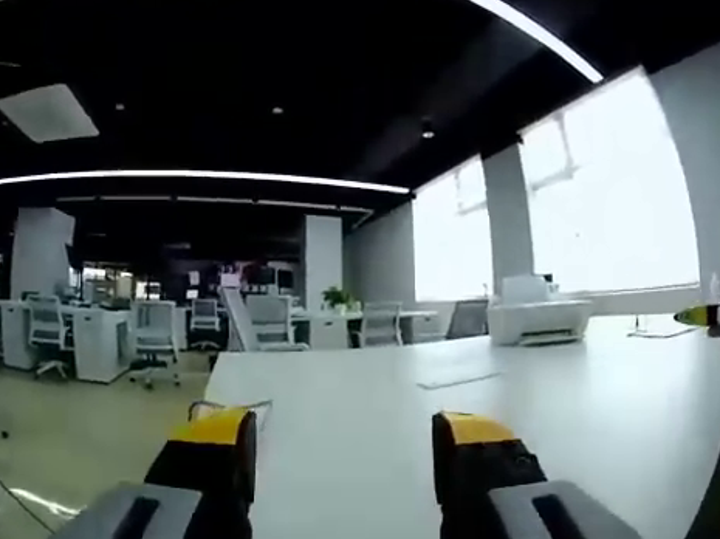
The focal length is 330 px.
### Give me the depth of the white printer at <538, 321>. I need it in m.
The distance between the lens and the white printer at <538, 321> is 1.130 m.

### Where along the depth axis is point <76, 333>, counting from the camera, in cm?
The range from the camera to point <76, 333> is 230.5 cm.

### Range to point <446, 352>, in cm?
The estimated depth of point <446, 352> from the camera is 109.8 cm.

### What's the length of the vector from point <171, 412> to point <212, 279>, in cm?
The distance of point <171, 412> from point <212, 279> is about 345.2 cm.

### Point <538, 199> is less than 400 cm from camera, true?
Yep.

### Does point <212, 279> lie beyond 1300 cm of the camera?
Nope.

